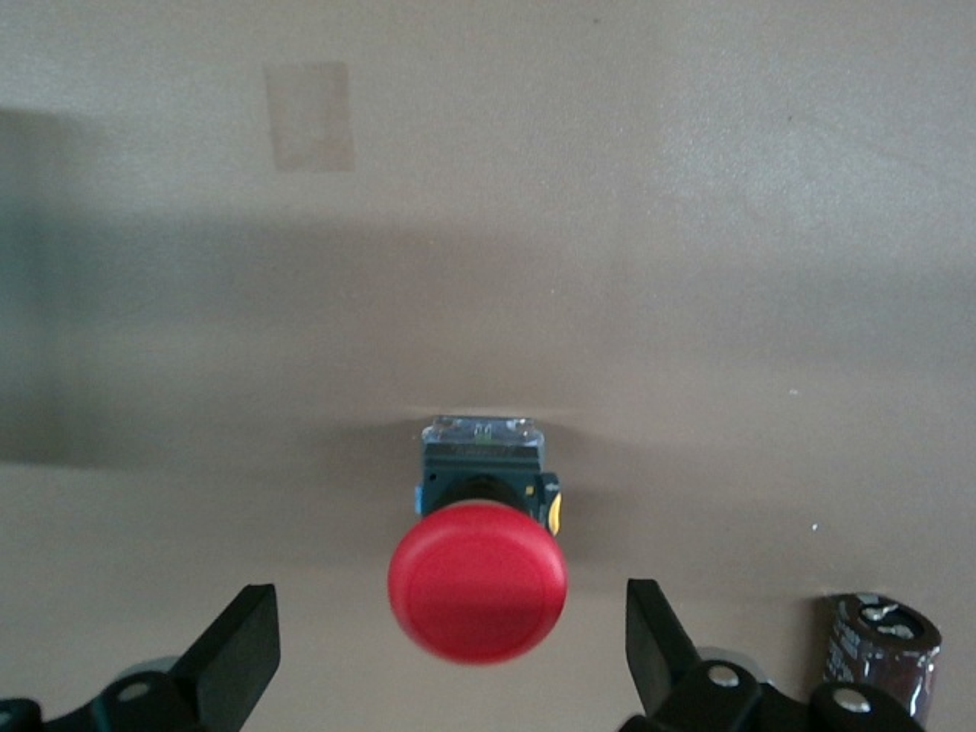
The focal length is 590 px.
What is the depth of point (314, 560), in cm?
20.7
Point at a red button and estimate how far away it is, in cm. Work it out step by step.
Position in the image: (476, 583)
Opposite edges: (388, 583), (566, 583)
Apparent size = 566 − 388 = 178 px
Real size ≈ 3.8 cm
Distance from the camera = focal length × real size ÷ apparent size = 590 × 3.8 ÷ 178 = 12.6 cm
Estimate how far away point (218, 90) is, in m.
0.169
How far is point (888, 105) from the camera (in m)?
0.171
